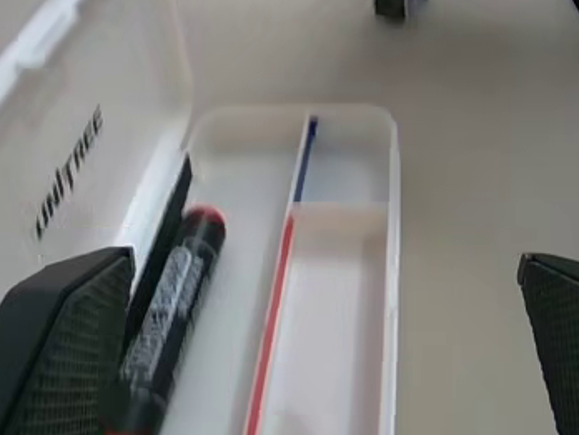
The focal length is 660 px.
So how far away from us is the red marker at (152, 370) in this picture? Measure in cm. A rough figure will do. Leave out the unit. 17
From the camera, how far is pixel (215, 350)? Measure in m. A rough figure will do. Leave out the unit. 0.19
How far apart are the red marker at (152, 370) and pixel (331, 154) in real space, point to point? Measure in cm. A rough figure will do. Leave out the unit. 12
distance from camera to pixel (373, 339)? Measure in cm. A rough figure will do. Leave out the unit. 19
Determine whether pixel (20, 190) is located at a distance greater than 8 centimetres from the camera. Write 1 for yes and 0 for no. 1
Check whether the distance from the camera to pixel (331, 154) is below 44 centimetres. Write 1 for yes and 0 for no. 1
